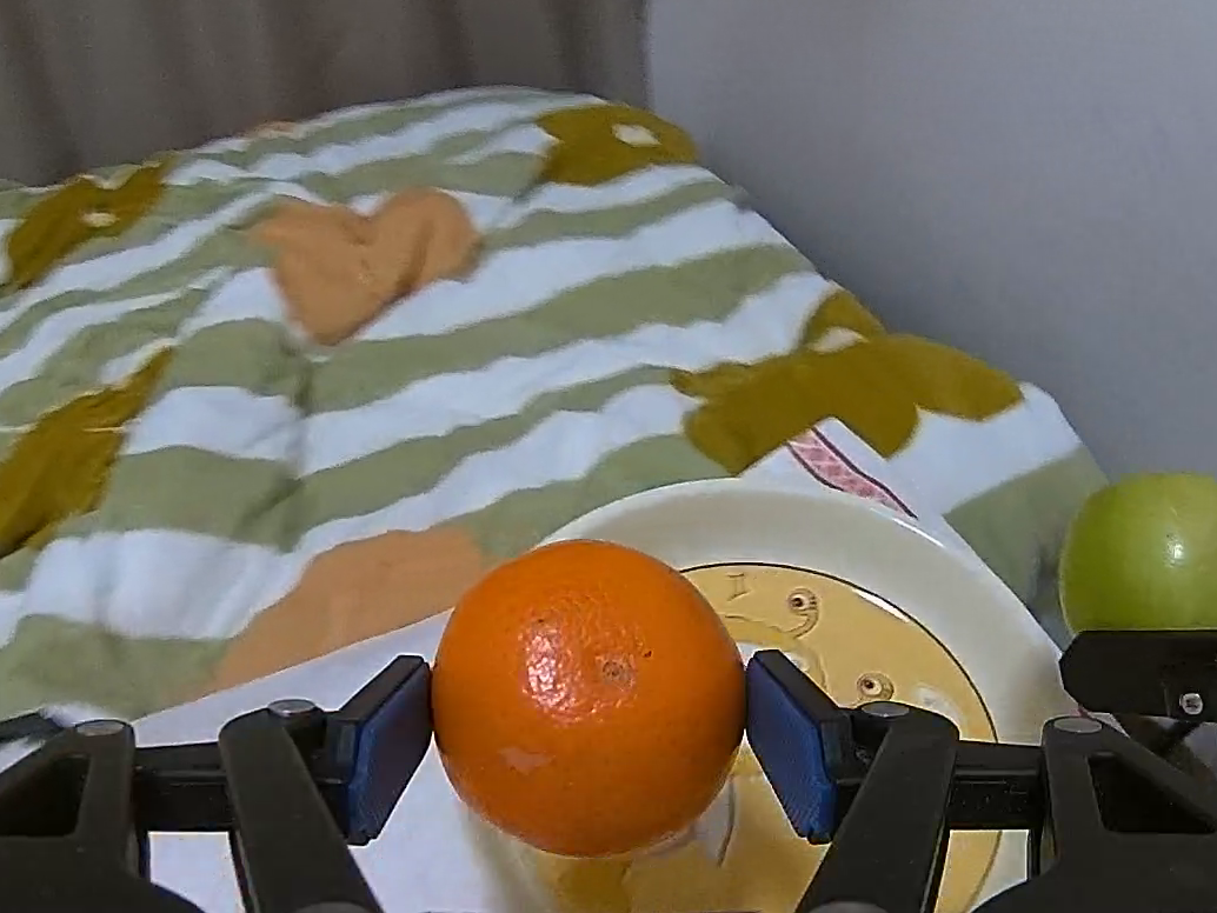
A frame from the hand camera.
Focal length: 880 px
Told to pick the object farther right in the photo, which should the robot choose: the large orange at 590,681 or the green apple?

The green apple

Splitting the image down the middle, would the left piece hold more or less of the green apple than the right piece?

Less

